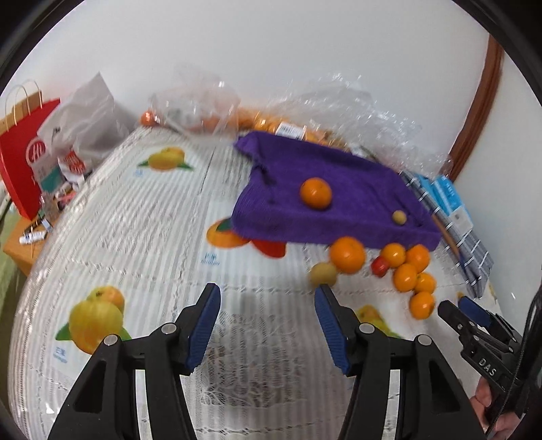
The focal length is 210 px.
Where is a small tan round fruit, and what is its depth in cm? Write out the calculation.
Position in the image: (322, 272)
Endpoints: (308, 275), (337, 273)
Size in the image = √((337 - 308)² + (275 - 273)²) = 29 px
Real size ≈ 2.7 cm
Depth = focal length · real size / size in the image = 210 · 2.7 / 29 = 19.6 cm
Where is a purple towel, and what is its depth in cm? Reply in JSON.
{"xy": [270, 210], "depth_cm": 19.3}
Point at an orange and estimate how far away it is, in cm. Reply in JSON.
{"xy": [347, 253], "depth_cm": 19.8}
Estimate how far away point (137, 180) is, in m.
0.23
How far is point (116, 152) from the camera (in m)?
0.26
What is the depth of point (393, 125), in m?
0.44
